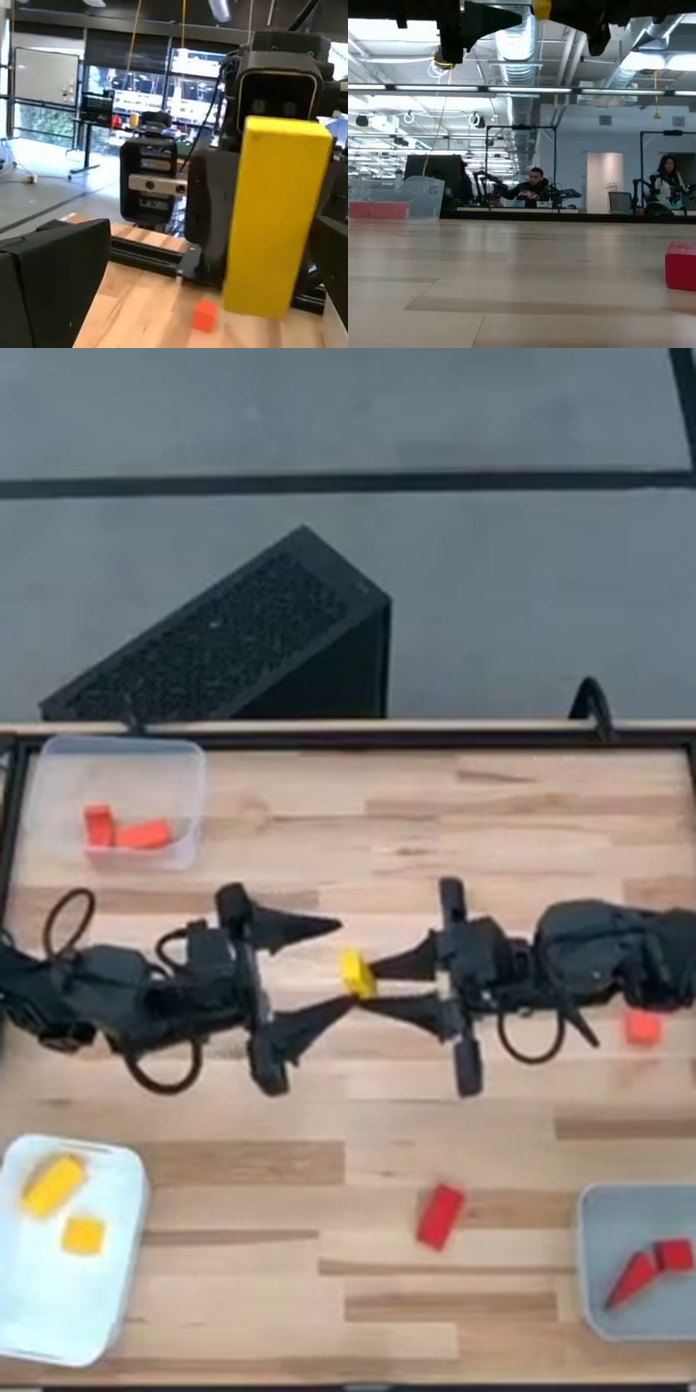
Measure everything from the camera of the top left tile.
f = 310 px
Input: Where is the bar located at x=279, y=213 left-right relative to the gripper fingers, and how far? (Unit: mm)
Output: Right: 22 mm.
